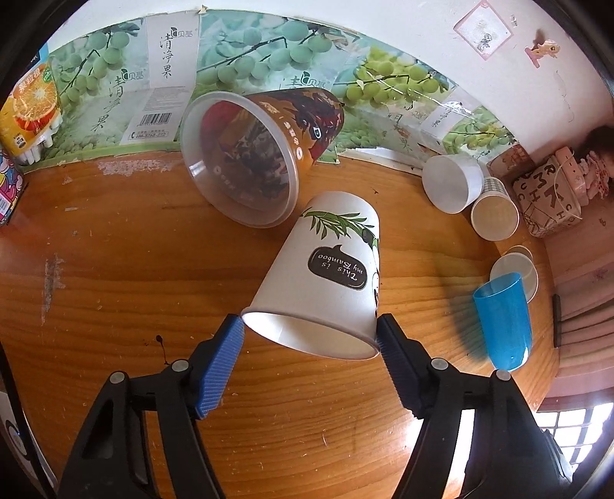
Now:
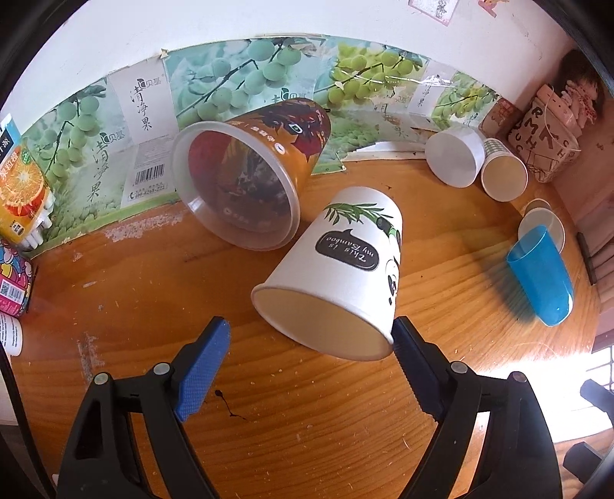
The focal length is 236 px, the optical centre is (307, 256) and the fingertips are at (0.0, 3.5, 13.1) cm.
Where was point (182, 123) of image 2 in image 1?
[200, 79]
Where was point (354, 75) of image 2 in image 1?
[377, 78]
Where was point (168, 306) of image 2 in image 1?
[136, 246]
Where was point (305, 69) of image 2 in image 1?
[331, 60]
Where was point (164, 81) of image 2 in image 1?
[196, 36]
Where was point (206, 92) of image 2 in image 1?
[231, 56]
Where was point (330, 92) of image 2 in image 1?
[350, 88]
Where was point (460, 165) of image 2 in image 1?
[453, 192]
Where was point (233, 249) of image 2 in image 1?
[210, 208]
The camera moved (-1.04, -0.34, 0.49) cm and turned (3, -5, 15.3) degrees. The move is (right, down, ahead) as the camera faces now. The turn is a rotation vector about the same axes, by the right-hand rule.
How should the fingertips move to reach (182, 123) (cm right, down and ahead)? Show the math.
In image 1: (200, 79)
Lens distortion: too large to triangulate
Estimated depth ≈ 20.1 cm
Right of the camera ≈ -13.7 cm
Down from the camera ≈ -14.6 cm
Offset = (right, down, depth) - fingertips = (-13.7, -14.6, 20.1) - (0.0, 3.5, 13.1) = (-13.7, -18.1, 7.0) cm
Between the fingers? no
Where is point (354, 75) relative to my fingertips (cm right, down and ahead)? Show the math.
In image 1: (377, 78)
Lens distortion: too large to triangulate
Estimated depth ≈ 21.4 cm
Right of the camera ≈ 5.5 cm
Down from the camera ≈ -21.4 cm
Offset = (right, down, depth) - fingertips = (5.5, -21.4, 21.4) - (0.0, 3.5, 13.1) = (5.5, -24.9, 8.3) cm
Between the fingers? no
